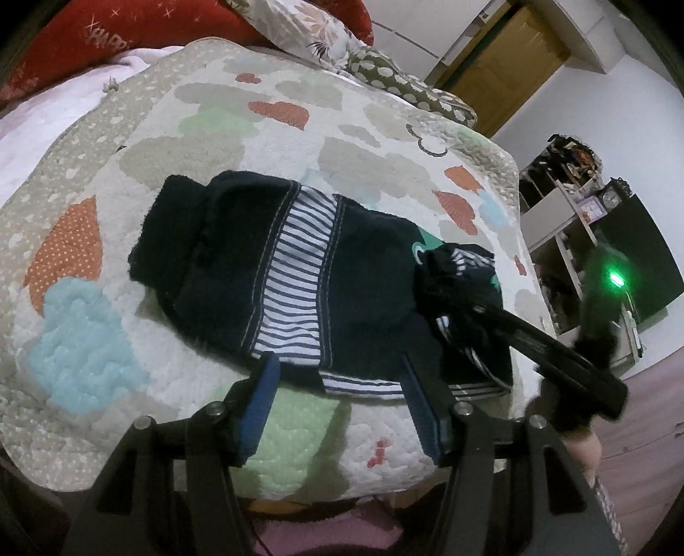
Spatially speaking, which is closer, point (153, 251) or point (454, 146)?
point (153, 251)

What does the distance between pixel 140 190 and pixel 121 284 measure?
90 mm

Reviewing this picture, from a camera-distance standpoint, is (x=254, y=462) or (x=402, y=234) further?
(x=402, y=234)

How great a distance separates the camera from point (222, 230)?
5.41 inches

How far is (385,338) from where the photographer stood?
0.191 m

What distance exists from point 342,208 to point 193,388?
166 mm

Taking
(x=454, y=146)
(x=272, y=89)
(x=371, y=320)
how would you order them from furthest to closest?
(x=454, y=146) → (x=272, y=89) → (x=371, y=320)

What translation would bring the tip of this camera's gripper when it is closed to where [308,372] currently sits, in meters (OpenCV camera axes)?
(-0.019, 0.016, 0.020)

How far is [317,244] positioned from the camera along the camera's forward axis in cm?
18.5

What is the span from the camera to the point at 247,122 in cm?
26.2

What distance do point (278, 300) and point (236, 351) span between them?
4.3 cm

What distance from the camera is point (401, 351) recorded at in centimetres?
19.3

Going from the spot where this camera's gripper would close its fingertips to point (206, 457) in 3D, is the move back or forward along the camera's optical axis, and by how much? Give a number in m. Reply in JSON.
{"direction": "back", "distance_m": 0.078}

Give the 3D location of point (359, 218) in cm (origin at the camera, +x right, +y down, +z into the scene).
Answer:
(1.6, -5.7, 21.2)

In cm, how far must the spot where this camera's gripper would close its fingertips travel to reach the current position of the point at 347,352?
3.8

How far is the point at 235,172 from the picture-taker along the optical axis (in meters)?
0.144

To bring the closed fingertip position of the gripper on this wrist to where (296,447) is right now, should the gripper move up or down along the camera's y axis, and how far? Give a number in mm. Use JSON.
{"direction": "down", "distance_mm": 68}

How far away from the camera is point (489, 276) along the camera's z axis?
24.7 centimetres

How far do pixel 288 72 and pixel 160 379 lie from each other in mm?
549

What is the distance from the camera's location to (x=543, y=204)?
1309mm

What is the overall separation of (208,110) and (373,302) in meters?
0.307

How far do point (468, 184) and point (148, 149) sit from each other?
0.514 m

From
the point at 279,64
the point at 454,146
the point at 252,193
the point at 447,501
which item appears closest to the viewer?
the point at 447,501

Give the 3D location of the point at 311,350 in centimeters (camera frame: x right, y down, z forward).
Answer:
(-1.7, 3.6, 15.0)

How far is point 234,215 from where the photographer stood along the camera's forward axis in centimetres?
14.1

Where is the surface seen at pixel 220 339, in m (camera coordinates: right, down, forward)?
(-0.065, 0.028, 0.131)

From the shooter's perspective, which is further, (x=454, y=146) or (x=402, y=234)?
(x=454, y=146)
